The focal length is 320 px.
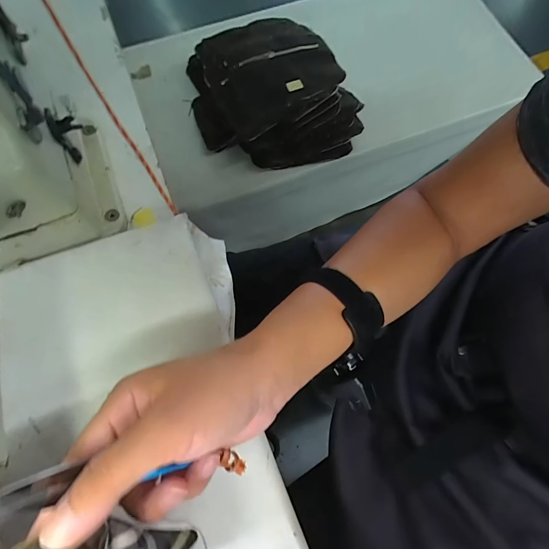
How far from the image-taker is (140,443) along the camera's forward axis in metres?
0.149

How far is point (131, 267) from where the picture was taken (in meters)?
0.307

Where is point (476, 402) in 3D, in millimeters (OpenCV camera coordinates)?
(222, 141, 355)

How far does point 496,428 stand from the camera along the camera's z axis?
1.089ft

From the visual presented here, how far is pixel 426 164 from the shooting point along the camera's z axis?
79.0cm

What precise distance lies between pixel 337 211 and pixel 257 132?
0.338 metres

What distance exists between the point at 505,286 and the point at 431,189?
0.416 feet

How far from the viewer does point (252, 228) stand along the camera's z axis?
0.728 metres

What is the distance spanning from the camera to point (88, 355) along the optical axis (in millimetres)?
289

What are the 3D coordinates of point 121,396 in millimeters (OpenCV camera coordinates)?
(-86, 68, 181)

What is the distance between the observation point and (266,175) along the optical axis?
0.611 metres

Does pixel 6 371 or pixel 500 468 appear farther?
pixel 500 468

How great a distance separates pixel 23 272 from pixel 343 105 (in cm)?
54.4

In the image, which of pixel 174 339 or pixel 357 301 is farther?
pixel 174 339

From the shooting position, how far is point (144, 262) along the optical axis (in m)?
0.309

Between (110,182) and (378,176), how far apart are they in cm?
58.8

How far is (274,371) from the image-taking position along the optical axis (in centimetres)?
19.9

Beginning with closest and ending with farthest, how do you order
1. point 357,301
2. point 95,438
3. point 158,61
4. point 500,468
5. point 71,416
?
point 95,438 → point 357,301 → point 71,416 → point 500,468 → point 158,61

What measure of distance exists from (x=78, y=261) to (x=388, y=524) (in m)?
0.422

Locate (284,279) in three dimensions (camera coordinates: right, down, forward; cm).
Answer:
(1.3, 0.7, 44.3)

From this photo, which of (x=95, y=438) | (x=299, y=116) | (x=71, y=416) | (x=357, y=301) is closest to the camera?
(x=95, y=438)

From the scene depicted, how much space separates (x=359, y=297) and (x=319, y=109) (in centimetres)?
45.0

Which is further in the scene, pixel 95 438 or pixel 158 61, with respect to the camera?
pixel 158 61
